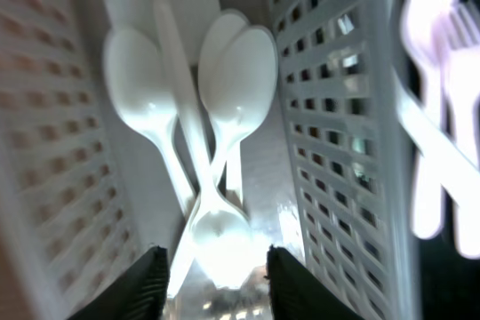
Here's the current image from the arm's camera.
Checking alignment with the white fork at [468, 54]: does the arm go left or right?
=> right
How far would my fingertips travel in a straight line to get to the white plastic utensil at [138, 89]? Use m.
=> 0.111
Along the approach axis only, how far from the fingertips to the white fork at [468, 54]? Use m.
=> 0.098
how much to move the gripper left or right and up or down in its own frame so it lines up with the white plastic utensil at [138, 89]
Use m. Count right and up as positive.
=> (-0.043, 0.036)
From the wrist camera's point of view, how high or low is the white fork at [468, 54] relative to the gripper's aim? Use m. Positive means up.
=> 0.055
